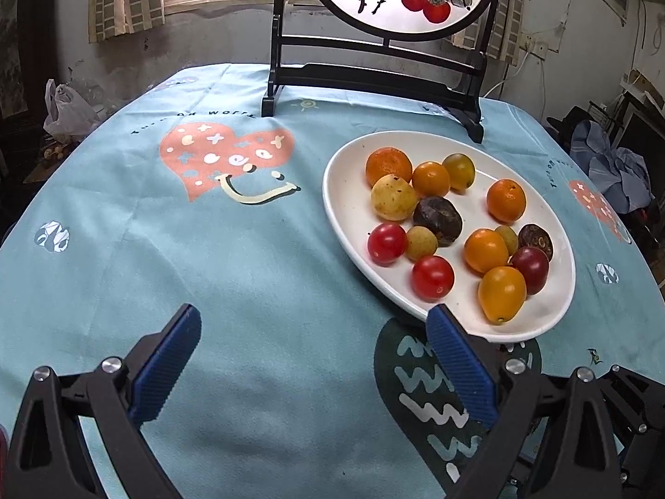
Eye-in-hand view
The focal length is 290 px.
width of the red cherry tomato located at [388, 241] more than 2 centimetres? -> Yes
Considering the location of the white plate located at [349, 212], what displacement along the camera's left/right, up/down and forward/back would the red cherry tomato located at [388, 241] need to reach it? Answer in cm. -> Left by 2.1 centimetres / up by 2.2 centimetres / forward by 4.6 centimetres
